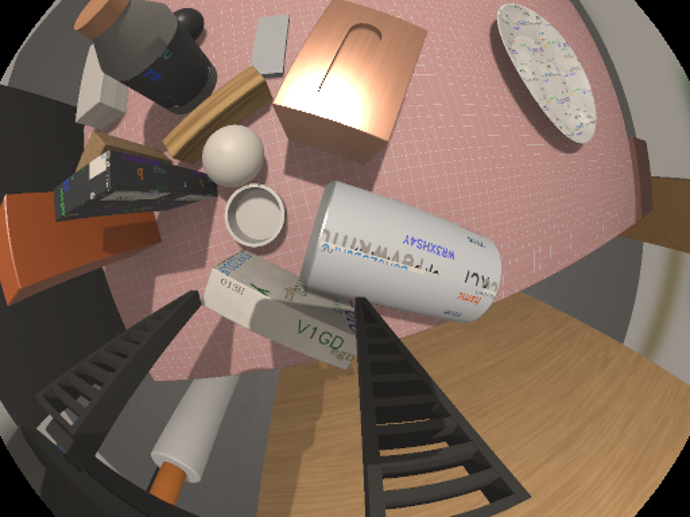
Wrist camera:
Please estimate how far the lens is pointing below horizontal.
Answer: 77 degrees
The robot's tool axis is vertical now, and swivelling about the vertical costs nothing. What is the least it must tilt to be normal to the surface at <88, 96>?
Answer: 0 degrees
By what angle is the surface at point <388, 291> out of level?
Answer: 31 degrees
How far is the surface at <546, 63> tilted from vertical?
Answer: 90 degrees
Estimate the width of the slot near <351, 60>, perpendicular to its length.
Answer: 1.8 cm
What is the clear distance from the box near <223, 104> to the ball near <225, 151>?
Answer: 0.6 cm
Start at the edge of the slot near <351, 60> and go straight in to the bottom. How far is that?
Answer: 0.4 cm
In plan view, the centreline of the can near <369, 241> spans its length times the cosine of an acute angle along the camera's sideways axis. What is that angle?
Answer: 17 degrees
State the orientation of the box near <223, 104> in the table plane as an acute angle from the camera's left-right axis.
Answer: 36 degrees
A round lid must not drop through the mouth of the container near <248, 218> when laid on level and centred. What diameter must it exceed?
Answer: 3.7 cm
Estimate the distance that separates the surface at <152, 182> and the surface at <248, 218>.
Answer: 8.4 cm
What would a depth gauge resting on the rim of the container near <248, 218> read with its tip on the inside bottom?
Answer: 1.6 cm
